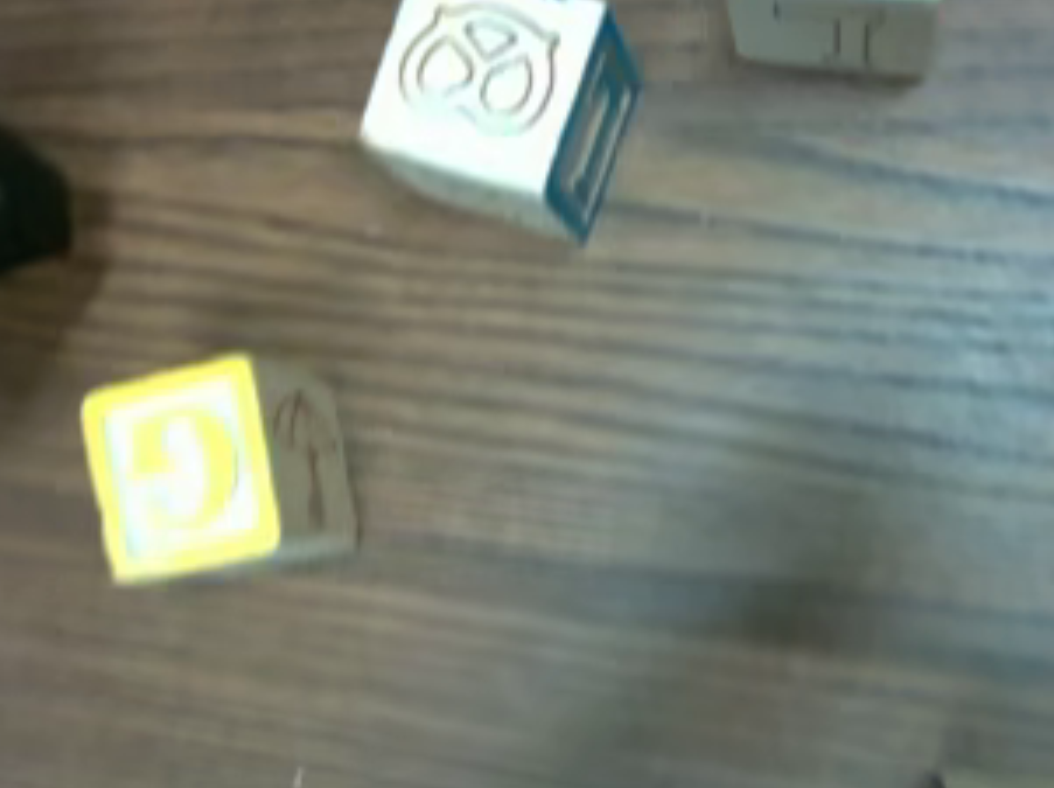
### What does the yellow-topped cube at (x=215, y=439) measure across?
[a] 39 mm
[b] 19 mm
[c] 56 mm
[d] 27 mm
a

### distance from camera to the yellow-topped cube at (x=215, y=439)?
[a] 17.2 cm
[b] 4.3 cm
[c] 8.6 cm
a

